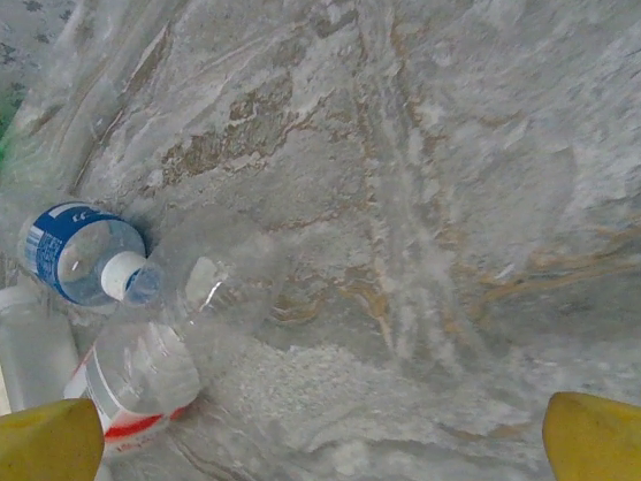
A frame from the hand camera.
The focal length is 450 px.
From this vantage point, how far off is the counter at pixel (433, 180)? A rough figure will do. Approx. 21 cm.
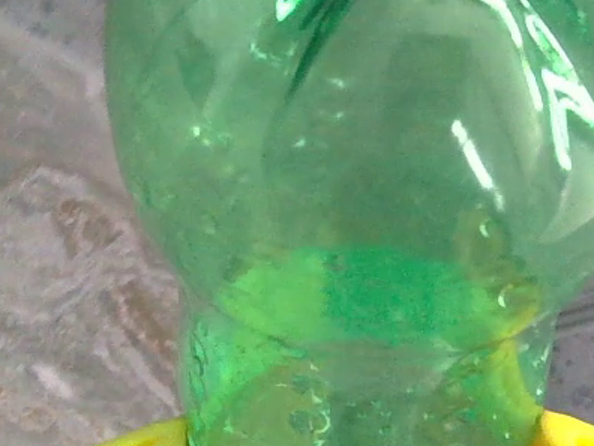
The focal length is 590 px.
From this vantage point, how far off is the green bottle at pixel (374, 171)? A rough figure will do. Approx. 5 cm.
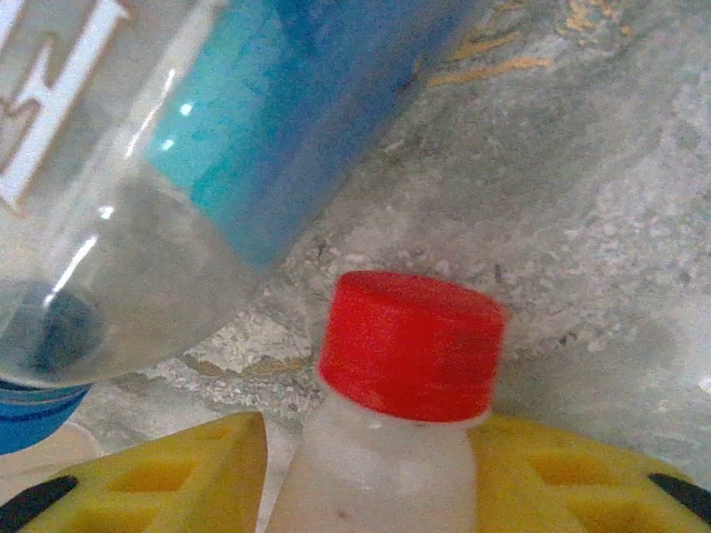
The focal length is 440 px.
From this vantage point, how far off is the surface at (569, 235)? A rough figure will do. Approx. 8 cm.
